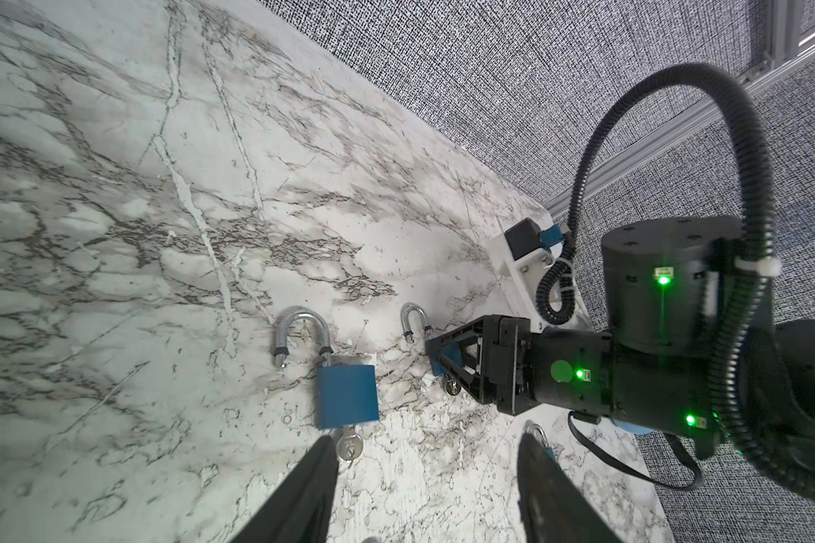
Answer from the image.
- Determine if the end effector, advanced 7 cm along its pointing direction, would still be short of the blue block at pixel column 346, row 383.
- Yes.
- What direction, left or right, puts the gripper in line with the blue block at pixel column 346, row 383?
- Left.
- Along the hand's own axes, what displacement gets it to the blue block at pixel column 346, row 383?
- 5.5 cm to the left, 7.6 cm down and 10.6 cm forward.
